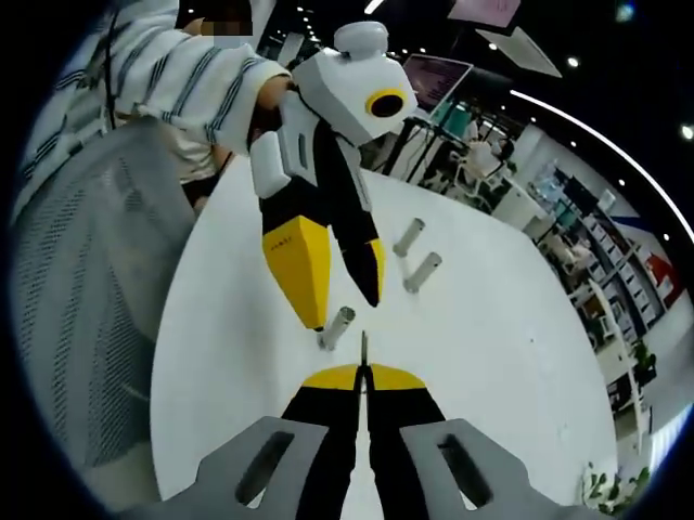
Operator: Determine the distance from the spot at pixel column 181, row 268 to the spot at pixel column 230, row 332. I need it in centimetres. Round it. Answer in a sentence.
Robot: From the spot at pixel column 181, row 268 to the spot at pixel column 230, row 332 it is 10 cm.
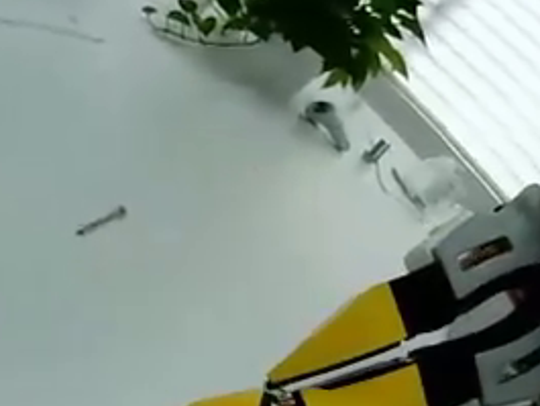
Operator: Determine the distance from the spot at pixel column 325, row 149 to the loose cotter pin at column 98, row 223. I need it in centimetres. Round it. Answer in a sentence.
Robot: From the spot at pixel column 325, row 149 to the loose cotter pin at column 98, row 223 it is 59 cm.
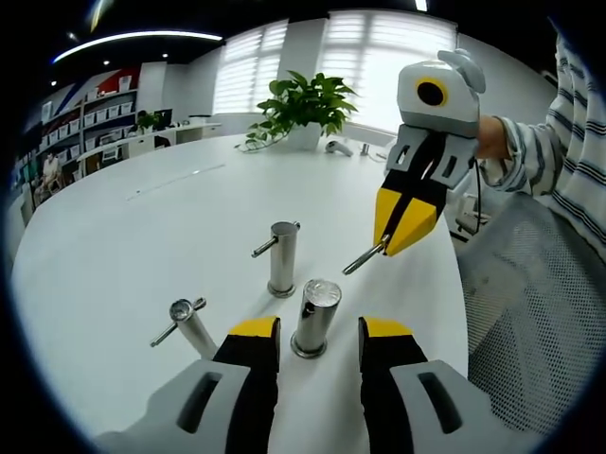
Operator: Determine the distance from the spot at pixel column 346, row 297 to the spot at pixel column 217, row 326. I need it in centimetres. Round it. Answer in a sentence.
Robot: From the spot at pixel column 346, row 297 to the spot at pixel column 217, row 326 it is 12 cm.
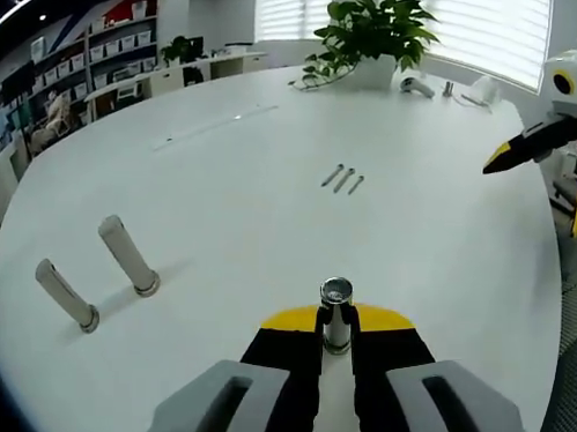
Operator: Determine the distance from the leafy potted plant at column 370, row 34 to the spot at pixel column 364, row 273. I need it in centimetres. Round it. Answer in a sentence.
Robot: From the leafy potted plant at column 370, row 34 to the spot at pixel column 364, row 273 it is 73 cm.
